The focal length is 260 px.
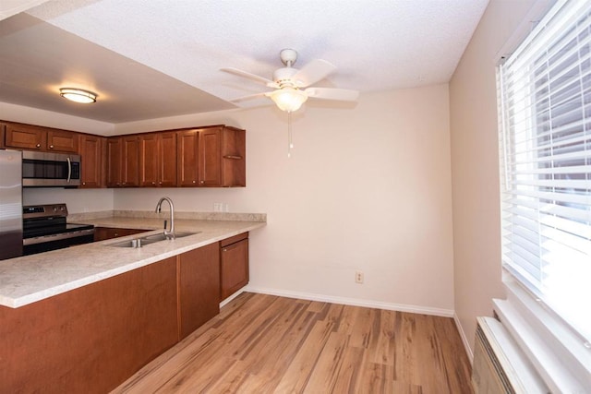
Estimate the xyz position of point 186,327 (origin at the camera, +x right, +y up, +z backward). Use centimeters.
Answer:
(-98, -117, -235)

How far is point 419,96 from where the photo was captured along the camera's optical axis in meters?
2.81

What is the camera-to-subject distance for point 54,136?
328 centimetres

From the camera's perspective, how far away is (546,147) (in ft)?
3.56

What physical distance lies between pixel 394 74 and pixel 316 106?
0.97 m

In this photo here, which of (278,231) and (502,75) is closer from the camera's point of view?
(502,75)

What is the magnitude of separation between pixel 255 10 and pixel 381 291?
9.47ft

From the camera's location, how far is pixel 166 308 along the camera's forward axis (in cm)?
214

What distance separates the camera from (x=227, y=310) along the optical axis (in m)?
2.95

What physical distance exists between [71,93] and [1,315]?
8.03 feet

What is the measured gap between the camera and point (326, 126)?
3.15 m

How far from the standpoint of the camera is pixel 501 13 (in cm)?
138

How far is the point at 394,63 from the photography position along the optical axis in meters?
2.29

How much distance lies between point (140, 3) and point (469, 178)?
2.53m

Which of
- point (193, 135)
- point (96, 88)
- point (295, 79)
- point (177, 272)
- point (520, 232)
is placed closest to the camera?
point (520, 232)

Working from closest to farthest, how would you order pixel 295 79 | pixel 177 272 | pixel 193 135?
pixel 295 79 < pixel 177 272 < pixel 193 135

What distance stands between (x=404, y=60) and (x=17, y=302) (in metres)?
2.94

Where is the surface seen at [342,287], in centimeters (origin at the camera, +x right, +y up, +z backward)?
(56, -108, -312)

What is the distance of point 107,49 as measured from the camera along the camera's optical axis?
2.02 metres

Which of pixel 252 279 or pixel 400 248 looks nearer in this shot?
pixel 400 248

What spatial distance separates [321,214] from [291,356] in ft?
5.11

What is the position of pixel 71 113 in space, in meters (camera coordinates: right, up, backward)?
(-3.20, 1.20, -3.74)

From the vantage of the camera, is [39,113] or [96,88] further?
[39,113]
